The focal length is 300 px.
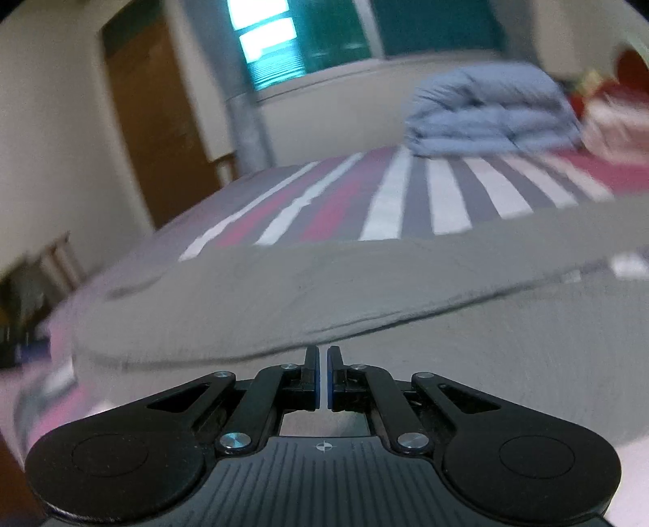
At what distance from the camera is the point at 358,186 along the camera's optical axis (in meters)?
0.648

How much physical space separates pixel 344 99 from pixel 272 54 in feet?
1.805

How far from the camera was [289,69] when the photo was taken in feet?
4.789

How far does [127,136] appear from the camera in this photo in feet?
5.681

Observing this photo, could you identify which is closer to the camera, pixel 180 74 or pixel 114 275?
pixel 114 275

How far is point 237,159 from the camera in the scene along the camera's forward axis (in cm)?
165.2

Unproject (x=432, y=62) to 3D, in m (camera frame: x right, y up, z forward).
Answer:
(0.565, 1.178, 1.251)

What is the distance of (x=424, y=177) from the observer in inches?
23.23

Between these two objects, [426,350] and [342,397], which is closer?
[342,397]

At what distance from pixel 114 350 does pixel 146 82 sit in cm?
214.3

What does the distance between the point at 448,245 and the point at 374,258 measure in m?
0.089

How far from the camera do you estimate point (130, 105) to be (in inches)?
62.63

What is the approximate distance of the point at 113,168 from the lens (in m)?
1.822

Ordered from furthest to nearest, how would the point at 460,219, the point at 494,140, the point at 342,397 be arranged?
the point at 494,140, the point at 460,219, the point at 342,397

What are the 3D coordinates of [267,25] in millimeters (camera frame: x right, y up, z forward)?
(-367, 1537, 1309)

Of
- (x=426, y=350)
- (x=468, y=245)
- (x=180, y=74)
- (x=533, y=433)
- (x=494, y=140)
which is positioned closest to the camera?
(x=533, y=433)

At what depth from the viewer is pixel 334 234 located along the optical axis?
1.450ft

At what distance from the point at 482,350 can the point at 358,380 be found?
14.0cm

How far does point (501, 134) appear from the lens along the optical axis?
63.9 centimetres

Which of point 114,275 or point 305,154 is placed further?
point 305,154

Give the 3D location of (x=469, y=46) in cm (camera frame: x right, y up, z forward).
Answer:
(78.0, 129.4, 115.4)

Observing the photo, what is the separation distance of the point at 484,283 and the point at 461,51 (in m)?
1.668

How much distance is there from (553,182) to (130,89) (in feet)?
8.116
